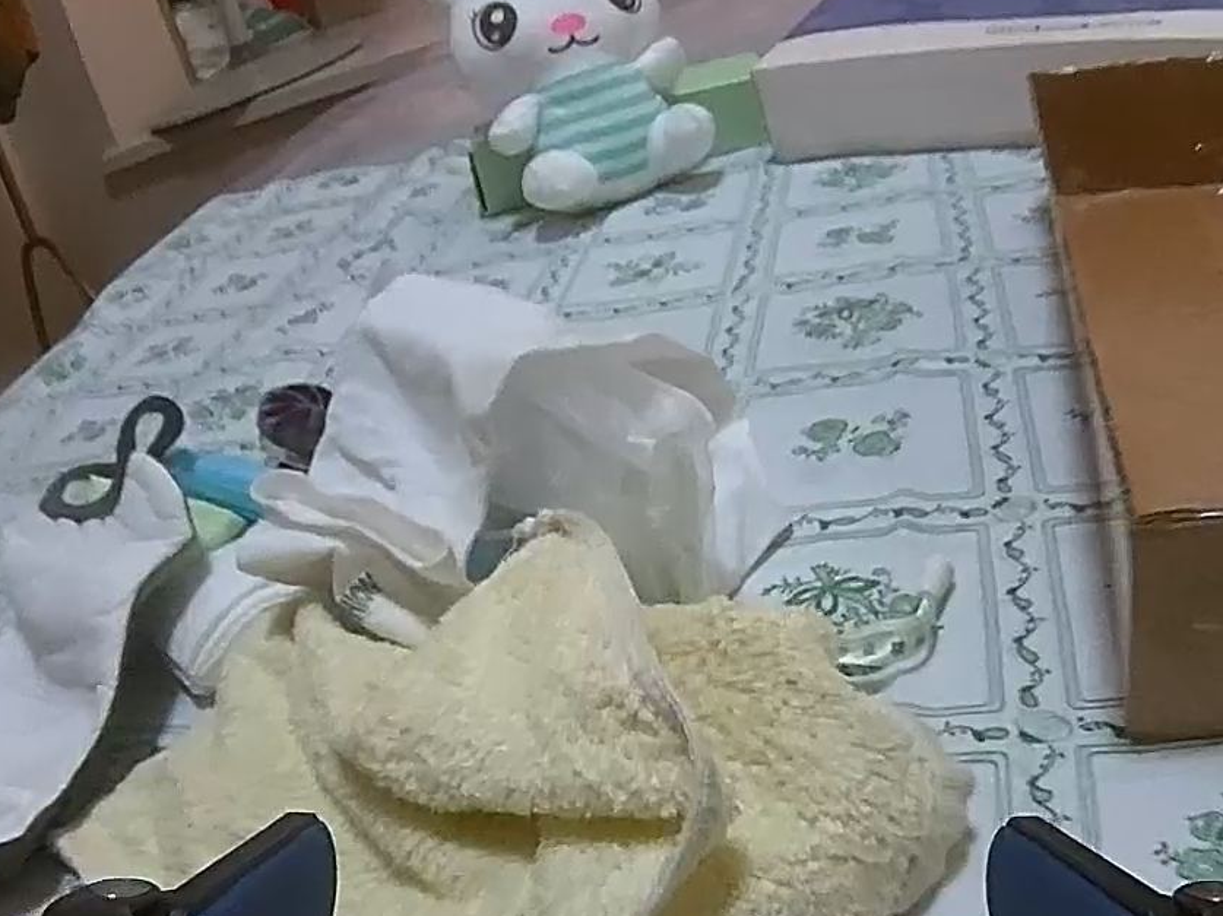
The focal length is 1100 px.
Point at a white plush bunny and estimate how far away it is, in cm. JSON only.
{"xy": [561, 53], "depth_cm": 54.9}
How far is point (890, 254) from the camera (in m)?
0.461
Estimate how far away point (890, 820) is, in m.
0.197
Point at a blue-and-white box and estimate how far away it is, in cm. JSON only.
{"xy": [911, 53], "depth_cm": 52.3}
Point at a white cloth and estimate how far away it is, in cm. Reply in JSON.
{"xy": [472, 409], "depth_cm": 28.7}
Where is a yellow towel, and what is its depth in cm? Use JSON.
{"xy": [618, 831], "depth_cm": 19.1}
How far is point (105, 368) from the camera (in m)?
0.590
